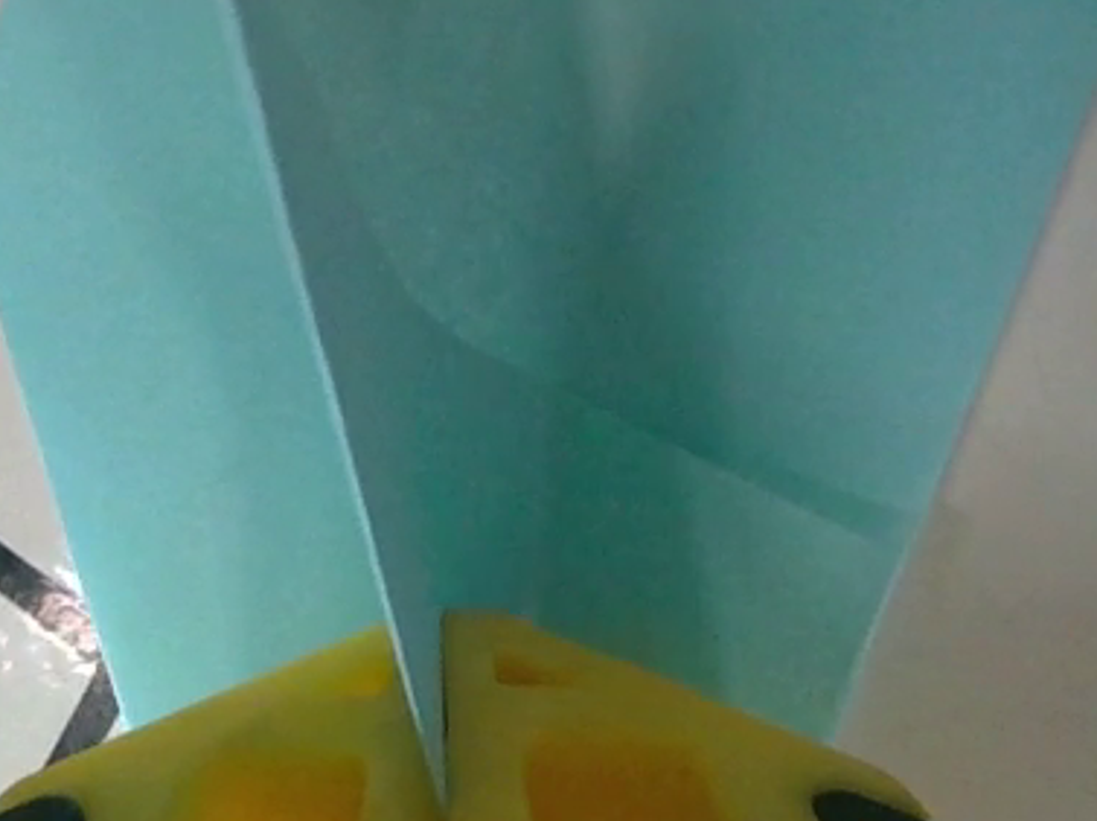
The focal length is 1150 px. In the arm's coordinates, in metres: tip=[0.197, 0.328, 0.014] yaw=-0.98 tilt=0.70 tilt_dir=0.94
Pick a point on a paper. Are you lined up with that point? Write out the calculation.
Paper: pixel (650, 71)
Spot straight below the gripper: (456, 668)
Gap right in the image ≈ 0.018 m
Gap up in the image ≈ 0.049 m
Image right, in the arm's axes = (cos(yaw), sin(yaw)) = (cos(-0.98), sin(-0.98)) = (0.557, -0.830)
Image up, in the arm's axes = (-sin(yaw), cos(yaw)) = (0.830, 0.557)
Move = gap right × image right + gap up × image up = 0.018 × (0.557, -0.830) + 0.049 × (0.830, 0.557) = (0.051, 0.012) m
Goal = tip + move = (0.197, 0.328) + (0.051, 0.012) = (0.248, 0.340) m
Length of the move = √(0.051² + 0.012²) = 0.052 m
Lined up (within 0.02 m)? 0.052 ≥ 0.02, so no
